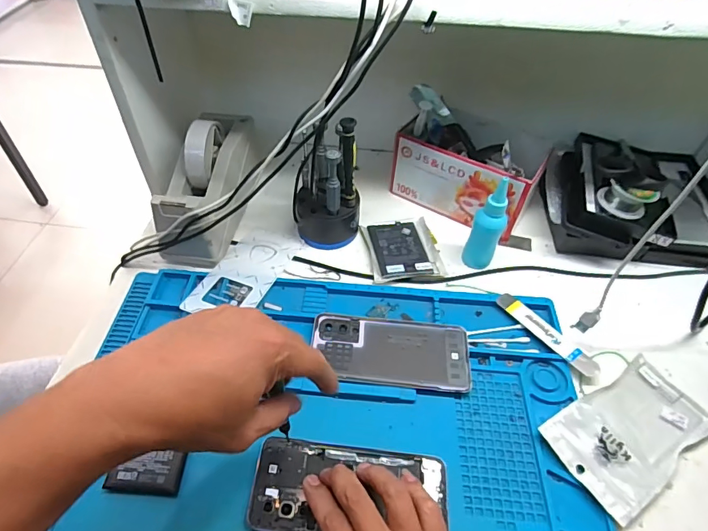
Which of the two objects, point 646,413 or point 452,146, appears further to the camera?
point 452,146

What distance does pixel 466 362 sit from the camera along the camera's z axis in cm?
44.9

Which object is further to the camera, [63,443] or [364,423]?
[364,423]

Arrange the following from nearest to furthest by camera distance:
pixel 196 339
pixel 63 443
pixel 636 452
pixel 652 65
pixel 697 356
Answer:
pixel 63 443 → pixel 196 339 → pixel 636 452 → pixel 697 356 → pixel 652 65

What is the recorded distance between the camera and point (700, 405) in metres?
0.44

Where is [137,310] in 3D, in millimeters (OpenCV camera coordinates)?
(-246, 51, 485)

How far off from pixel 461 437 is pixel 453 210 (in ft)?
0.97

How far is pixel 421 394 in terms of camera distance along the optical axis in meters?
0.43

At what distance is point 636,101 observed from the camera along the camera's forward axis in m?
0.61

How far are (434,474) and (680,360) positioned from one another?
0.977 feet

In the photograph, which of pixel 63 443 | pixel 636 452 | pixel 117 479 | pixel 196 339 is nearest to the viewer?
pixel 63 443

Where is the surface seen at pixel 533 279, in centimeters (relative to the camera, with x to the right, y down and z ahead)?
(21.3, 1.7, 54.2)

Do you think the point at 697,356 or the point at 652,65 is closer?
the point at 697,356

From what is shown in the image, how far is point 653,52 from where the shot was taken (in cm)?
56.6

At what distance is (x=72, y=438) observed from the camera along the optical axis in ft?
0.71

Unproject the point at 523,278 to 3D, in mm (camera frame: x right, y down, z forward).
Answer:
(201, 16, 542)

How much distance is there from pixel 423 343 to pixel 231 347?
249 millimetres

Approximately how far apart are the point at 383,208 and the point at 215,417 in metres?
0.42

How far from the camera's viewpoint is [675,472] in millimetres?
401

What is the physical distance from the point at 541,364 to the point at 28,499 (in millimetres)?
431

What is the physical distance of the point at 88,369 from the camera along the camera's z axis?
23.6cm

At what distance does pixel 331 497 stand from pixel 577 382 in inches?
10.60

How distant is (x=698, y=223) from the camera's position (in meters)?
0.61
